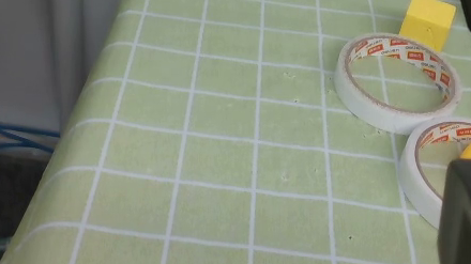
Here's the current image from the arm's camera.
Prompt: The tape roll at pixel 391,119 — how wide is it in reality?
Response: 90 mm

